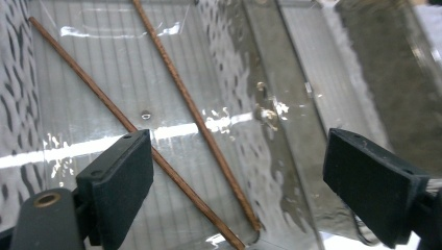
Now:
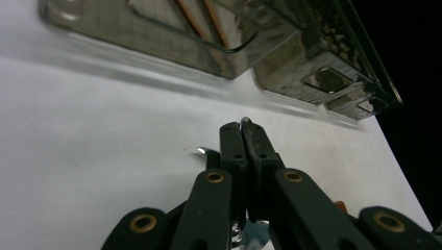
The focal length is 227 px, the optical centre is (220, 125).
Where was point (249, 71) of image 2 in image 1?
hidden
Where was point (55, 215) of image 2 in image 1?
out of view
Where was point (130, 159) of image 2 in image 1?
out of view
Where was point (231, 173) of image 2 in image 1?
on the gripper
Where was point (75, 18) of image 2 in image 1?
out of view
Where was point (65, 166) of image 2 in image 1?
out of view
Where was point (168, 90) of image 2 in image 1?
out of view
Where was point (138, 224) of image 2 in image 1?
on the gripper
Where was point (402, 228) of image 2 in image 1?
on the gripper
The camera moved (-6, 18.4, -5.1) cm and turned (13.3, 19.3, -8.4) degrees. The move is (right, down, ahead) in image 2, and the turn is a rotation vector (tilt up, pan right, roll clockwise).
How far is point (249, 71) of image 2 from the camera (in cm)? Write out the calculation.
In image 1: hidden, so can't triangulate
Estimated depth ≈ 24.6 cm
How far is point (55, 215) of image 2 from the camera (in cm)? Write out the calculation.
In image 1: out of view, so can't triangulate
Estimated depth ≈ 9.4 cm
